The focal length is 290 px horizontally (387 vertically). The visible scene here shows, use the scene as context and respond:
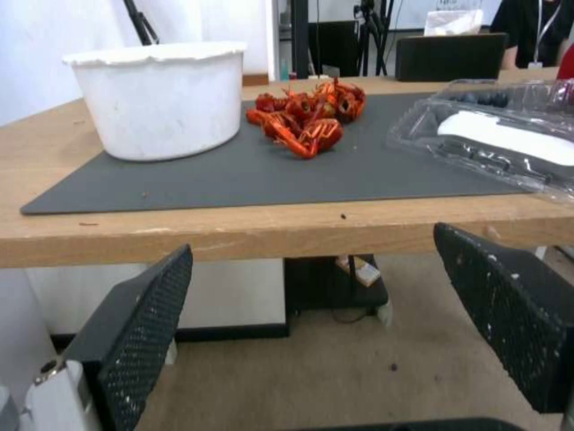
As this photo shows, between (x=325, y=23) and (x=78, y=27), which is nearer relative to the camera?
(x=78, y=27)

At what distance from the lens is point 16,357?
1.027m

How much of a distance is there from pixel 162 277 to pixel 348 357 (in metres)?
1.112

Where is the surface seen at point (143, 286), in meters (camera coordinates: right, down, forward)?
(-0.044, 0.015, 0.087)

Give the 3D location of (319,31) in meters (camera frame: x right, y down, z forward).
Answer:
(0.285, -1.287, 2.613)

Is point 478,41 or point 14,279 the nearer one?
point 478,41

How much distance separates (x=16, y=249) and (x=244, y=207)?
190mm

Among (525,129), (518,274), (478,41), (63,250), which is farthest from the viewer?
(478,41)

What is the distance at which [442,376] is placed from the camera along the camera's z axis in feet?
3.377

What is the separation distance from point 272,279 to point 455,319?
0.784m

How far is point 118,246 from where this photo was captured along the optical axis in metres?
0.233

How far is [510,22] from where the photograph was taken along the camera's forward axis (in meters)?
1.701

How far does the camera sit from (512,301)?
77 millimetres

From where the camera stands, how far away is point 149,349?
0.083 meters

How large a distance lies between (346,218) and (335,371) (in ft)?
3.061

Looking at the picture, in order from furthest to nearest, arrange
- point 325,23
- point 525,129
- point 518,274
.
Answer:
1. point 325,23
2. point 525,129
3. point 518,274

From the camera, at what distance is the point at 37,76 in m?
0.793

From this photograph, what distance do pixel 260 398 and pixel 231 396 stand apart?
0.343ft

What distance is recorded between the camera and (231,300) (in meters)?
1.130

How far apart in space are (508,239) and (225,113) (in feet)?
1.029

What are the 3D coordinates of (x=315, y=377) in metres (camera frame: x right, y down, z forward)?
(0.098, 0.425, 1.047)

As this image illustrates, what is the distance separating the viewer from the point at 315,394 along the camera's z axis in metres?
0.999
